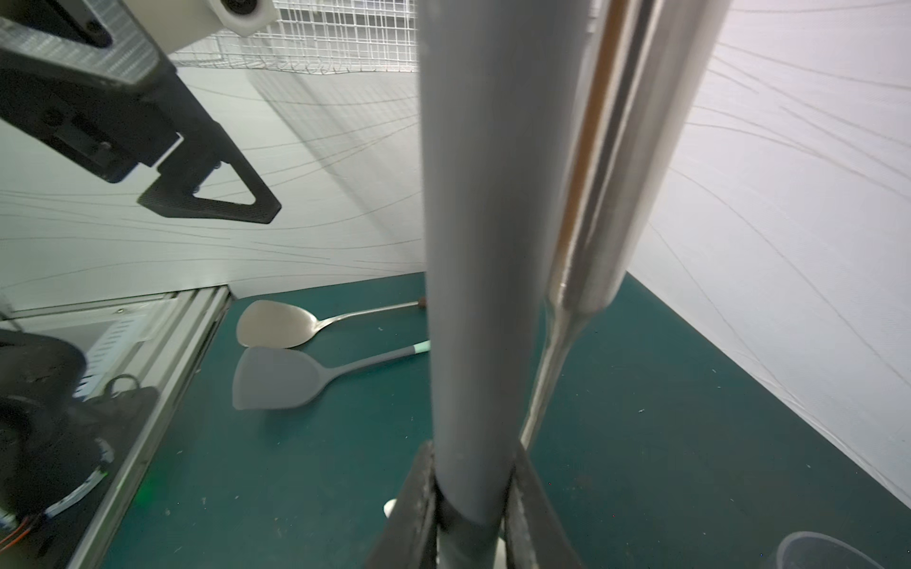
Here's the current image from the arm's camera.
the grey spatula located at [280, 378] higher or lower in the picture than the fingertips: higher
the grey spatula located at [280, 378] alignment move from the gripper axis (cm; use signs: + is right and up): -22.9, -18.6
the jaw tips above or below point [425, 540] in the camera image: above
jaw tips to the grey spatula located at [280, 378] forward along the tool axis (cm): 23.0
